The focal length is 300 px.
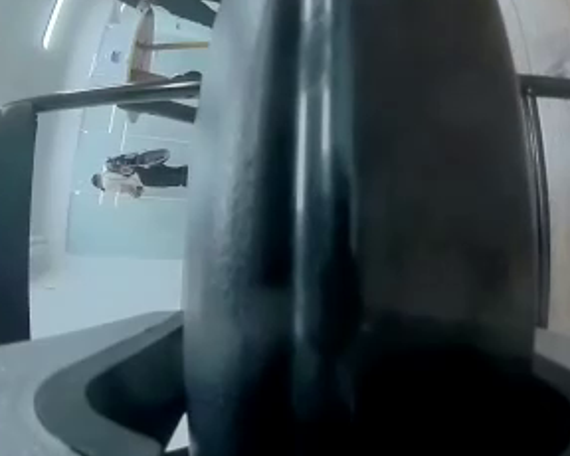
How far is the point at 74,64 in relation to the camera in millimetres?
4201

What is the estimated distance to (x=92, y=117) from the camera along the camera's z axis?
14.727 ft

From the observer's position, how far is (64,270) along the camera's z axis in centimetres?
398.0

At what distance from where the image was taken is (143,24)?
3.548 feet

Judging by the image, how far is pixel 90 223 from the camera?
15.164ft

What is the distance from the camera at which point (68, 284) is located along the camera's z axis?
3504mm

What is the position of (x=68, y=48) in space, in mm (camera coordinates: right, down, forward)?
(-3923, -2904, 4078)

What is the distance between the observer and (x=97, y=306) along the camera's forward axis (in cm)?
304.1

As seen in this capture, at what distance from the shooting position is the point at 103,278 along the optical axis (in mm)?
3983

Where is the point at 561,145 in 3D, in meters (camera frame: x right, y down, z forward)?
(0.344, -0.089, 0.270)

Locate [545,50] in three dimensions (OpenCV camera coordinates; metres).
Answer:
(0.349, -0.226, 0.263)

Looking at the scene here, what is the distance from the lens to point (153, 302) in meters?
3.476
